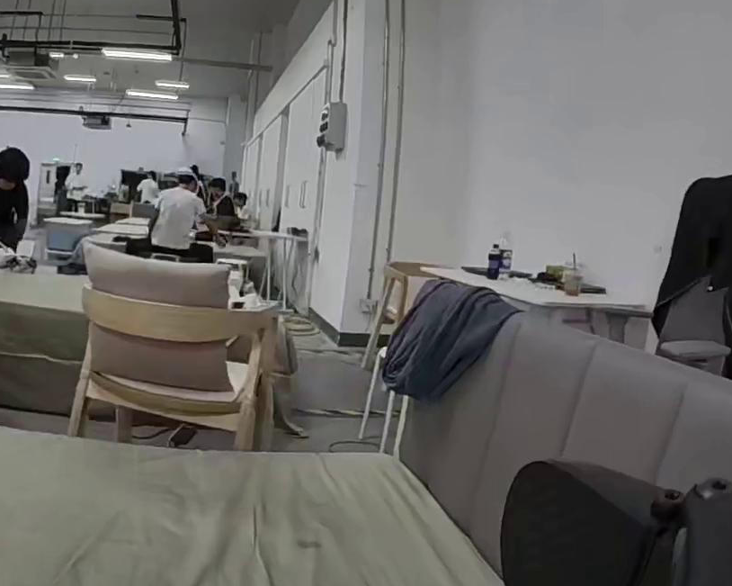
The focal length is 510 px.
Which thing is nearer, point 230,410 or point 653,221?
point 230,410

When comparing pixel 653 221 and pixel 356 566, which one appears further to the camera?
pixel 653 221

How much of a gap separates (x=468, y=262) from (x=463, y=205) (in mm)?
397

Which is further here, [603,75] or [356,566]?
[603,75]

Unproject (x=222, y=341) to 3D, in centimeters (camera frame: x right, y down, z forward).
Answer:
(-37.1, 13.2, 131.0)

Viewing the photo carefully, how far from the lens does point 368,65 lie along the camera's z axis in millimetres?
3601

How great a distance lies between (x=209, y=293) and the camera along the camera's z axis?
1.221 metres

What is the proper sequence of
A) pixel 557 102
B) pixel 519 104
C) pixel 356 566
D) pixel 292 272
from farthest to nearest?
pixel 292 272 → pixel 519 104 → pixel 557 102 → pixel 356 566

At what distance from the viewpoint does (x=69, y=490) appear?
718 mm

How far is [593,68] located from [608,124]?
11.71 inches

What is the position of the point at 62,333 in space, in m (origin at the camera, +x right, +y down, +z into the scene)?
(-1.173, 0.190, 1.764)

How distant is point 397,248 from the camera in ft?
12.547

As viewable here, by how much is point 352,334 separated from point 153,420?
2.098 meters

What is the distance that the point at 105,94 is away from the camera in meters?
6.639

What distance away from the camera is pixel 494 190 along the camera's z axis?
318.3 cm

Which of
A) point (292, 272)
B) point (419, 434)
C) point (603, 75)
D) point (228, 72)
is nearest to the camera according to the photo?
point (419, 434)

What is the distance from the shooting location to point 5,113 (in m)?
5.884

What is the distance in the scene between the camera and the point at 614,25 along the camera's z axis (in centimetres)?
206.5

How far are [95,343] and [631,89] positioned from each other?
92.23 inches

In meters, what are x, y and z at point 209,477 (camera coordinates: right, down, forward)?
(-0.270, 0.349, 0.889)

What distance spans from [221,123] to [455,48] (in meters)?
4.595

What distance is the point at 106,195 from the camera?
21.702 ft

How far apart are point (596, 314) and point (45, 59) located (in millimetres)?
7643
